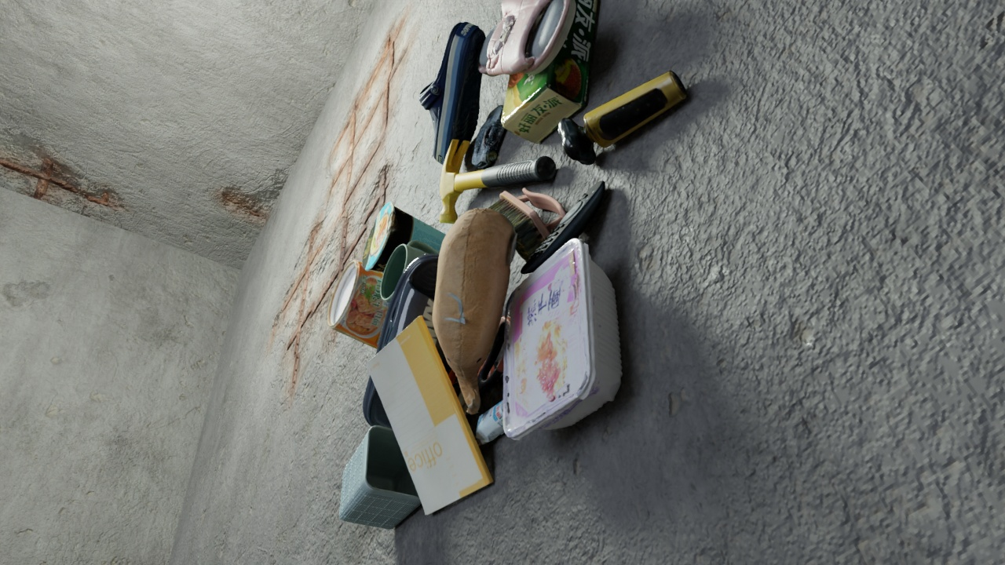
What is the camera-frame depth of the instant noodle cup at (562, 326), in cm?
69.7
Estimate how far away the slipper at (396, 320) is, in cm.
94.5
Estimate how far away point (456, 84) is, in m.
1.083
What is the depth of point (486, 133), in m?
1.099
